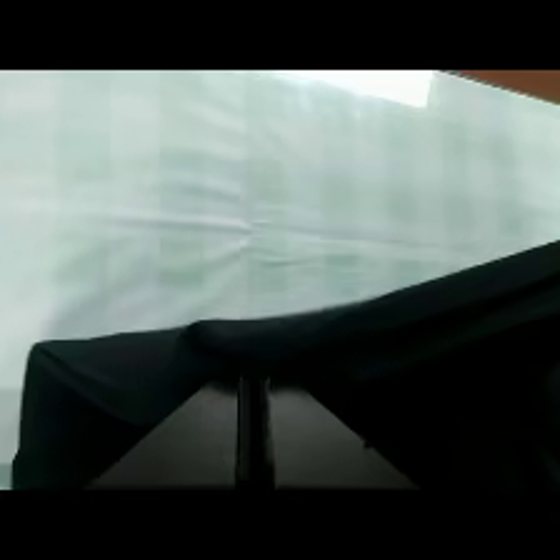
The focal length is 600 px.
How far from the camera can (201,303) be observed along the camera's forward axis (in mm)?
469

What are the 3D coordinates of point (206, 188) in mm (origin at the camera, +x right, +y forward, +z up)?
(-44, 489, 82)

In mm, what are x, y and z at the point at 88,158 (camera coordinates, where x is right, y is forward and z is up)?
(-128, 447, 98)

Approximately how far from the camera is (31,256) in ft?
1.372

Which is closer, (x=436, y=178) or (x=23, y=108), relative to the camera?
(x=23, y=108)

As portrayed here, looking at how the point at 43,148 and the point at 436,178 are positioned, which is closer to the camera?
the point at 43,148

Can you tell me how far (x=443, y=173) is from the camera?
0.619 m

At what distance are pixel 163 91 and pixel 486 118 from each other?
0.374 m

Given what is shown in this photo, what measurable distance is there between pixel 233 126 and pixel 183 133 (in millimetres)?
47

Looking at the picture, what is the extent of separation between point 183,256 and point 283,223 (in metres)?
0.098

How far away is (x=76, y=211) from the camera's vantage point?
0.437 m

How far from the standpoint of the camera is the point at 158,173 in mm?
472

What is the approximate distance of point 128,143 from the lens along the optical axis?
0.463 metres

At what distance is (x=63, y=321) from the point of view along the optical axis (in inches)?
16.59

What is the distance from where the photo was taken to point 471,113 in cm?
65.3

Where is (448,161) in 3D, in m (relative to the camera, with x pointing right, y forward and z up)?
(0.196, 0.625, 0.134)

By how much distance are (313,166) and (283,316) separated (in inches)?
6.06

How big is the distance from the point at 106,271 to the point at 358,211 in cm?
24.3

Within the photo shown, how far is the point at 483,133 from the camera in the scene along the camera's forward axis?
2.157ft

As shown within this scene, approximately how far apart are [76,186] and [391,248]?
291 millimetres
